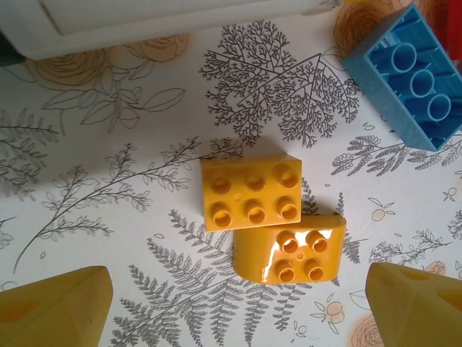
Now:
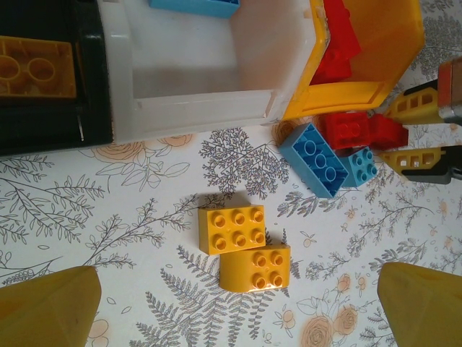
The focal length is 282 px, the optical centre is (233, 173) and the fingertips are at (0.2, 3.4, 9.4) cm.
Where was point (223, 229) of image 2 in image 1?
[228, 196]
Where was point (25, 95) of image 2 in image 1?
out of view
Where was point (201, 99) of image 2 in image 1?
out of view
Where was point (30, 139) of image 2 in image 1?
out of view
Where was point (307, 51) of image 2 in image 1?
out of view
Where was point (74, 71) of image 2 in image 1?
out of view
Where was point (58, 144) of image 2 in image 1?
out of view
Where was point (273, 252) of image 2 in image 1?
[312, 233]
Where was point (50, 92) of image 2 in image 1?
out of view
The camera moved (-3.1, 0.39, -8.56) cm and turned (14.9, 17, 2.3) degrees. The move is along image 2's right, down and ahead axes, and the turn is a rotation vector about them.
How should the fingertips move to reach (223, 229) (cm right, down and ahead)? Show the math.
Same point in image 1: (228, 196)
Lens distortion: small
Without the rotation = (228, 196) rotated by (-14.9, -17, -2.3) degrees = (140, 279)
Parallax in x = 140 - 223 = -83 px
Pixels from centre = 140 - 233 = -93 px
Depth = (focal length × move right - pixels from centre × move ahead) / parallax = (282 × (-3.1) - (-93) × (-8.56)) / (-83) = (-874.2 - 796.08) / (-83) = -1670.28 / (-83) = 20.1 cm
Right of the camera = (x - centre x) × depth / focal length = (223 - 233) × 20.1 / 282 = -0.7 cm
Down from the camera = (y - centre y) × depth / focal length = (229 - 173) × 20.1 / 282 = 4.0 cm
Offset = (right, down, depth) - fingertips = (-0.7, 4.0, 20.1) - (0.2, 3.4, 9.4) = (-0.9, 0.6, 10.7) cm
Would closing now pinch that exact spot? no
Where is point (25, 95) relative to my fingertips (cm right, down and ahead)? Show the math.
Same point in image 1: out of view, so can't triangulate
Depth by eye ≈ 14.8 cm
Right of the camera ≈ -11.1 cm
Down from the camera ≈ -4.2 cm
Offset = (right, down, depth) - fingertips = (-11.1, -4.2, 14.8) - (0.2, 3.4, 9.4) = (-11.3, -7.6, 5.4) cm
Would closing now pinch that exact spot? no
